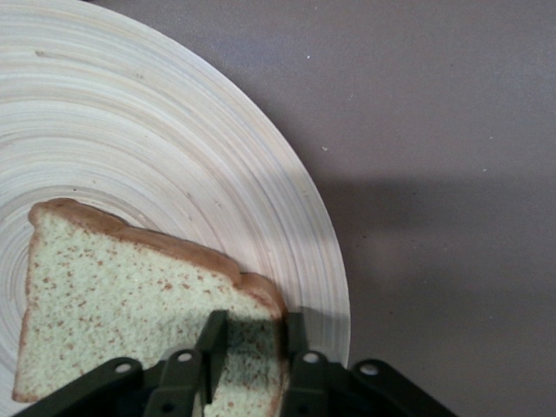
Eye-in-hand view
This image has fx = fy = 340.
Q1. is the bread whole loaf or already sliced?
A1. It's already sliced.

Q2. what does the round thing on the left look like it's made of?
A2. Probably wood or bamboo

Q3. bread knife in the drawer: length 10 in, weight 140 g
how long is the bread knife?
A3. 10 in

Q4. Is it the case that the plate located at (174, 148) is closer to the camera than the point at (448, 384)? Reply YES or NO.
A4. YES

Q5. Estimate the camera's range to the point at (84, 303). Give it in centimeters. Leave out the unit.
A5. 16.6

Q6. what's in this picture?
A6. A slice of bread on a round, pale plate with a swirl pattern, with black gripper fingers reaching in from the bottom edge over a plain grey-brown surface.

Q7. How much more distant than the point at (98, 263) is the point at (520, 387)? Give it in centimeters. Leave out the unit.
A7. 4.0

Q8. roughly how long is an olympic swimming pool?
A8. 50 m

